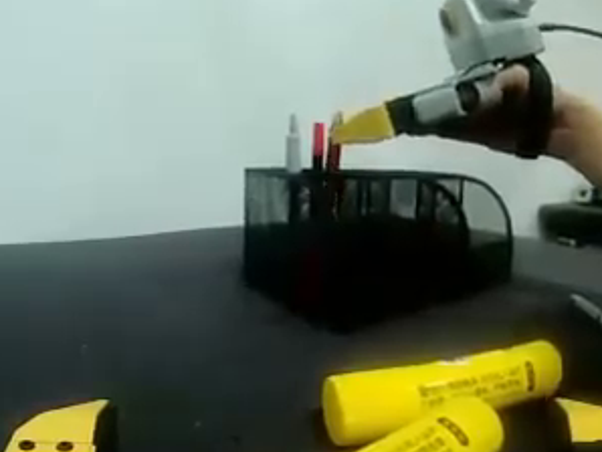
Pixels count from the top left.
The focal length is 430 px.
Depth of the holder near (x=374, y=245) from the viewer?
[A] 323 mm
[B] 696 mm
A
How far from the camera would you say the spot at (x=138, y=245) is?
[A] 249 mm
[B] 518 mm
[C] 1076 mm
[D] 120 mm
B
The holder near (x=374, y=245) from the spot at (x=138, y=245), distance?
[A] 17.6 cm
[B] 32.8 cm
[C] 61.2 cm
B
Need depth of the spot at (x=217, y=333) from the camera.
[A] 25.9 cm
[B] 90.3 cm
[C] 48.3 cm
A
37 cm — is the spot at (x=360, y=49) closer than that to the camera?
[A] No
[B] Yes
A
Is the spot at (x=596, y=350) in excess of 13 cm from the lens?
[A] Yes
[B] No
A
